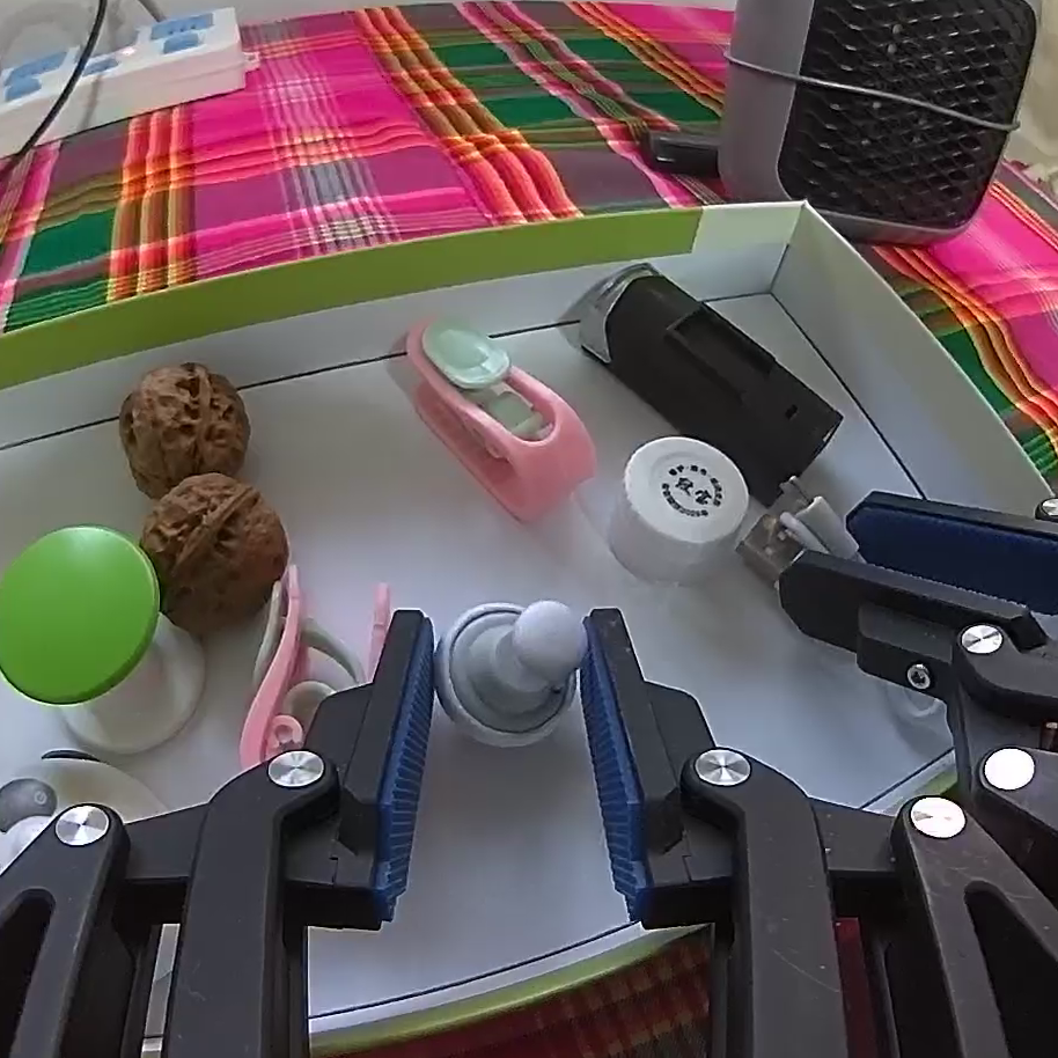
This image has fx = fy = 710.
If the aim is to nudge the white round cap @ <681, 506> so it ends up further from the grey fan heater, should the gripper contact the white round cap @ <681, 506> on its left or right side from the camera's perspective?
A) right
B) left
A
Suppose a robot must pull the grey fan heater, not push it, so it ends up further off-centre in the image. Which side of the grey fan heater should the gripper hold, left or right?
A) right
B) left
A
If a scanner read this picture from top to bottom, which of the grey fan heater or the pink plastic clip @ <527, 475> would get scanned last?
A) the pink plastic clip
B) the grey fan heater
A
